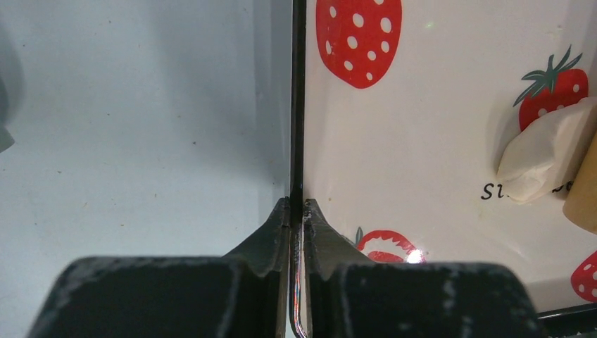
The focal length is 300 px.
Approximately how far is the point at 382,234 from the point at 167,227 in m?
0.119

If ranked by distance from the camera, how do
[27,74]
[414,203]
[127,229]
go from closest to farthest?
1. [27,74]
2. [127,229]
3. [414,203]

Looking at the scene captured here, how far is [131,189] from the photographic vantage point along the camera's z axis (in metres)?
0.142

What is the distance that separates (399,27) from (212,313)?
0.146 metres

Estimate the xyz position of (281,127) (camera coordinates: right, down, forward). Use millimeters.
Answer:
(-9, -20, 146)

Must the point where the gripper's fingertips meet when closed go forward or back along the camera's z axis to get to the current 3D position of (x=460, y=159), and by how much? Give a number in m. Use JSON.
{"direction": "forward", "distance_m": 0.023}

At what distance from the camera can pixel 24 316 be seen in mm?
153

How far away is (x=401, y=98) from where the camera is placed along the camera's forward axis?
15.2 centimetres

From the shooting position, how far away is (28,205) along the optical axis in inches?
5.29

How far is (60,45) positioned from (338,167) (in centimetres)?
12.9

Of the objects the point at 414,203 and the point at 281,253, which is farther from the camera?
the point at 414,203

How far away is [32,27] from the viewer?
11.2 cm

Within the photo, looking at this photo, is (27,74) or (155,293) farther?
(27,74)

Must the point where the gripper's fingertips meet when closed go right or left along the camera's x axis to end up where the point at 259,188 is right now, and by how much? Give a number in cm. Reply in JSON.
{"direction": "left", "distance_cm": 1.9}

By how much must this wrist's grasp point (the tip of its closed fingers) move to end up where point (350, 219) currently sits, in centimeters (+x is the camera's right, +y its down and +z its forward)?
(2.9, 0.9, 2.1)

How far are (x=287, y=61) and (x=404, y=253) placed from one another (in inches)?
5.25

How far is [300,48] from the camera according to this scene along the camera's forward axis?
0.436ft

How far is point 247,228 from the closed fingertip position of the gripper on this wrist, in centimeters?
3.2

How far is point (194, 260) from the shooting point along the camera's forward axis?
35 millimetres

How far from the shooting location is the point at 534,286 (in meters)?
0.224

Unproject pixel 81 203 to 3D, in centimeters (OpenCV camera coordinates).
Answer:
(-10.2, 1.6, 13.9)

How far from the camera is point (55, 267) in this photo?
0.147 metres

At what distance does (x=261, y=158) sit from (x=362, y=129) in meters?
0.053

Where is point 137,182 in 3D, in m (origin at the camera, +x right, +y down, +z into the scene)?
(-0.076, 0.006, 0.141)

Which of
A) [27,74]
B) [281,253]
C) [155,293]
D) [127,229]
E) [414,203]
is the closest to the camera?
[155,293]

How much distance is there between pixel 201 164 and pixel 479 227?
0.174m
